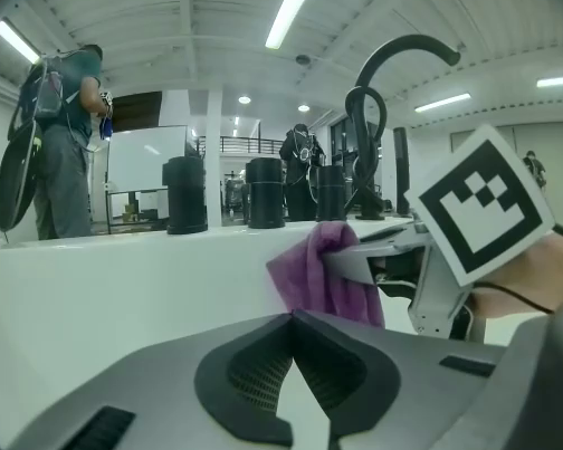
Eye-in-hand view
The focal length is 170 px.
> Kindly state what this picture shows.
The picture shows a gripper holding a purple cloth against a white surface in a bright indoor workspace, with people in the background.
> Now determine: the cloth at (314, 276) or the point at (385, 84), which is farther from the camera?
The point at (385, 84)
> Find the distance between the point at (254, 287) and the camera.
About 19.1 centimetres
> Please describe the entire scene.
A gripper bearing a black-and-white square marker holds a purple cloth against a white surface, while the dark jaws of another gripper appear in the foreground. Several black cylindrical objects and a tall, curved black fixture stand along the surface. Behind them is a large indoor space with ceiling lights and several people, including one on the left wearing a backpack.
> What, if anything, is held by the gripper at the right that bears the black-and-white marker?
That gripper is holding a purple cloth.
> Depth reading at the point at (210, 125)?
About 235.3 centimetres
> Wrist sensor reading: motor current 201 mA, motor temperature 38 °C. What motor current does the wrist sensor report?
201 mA
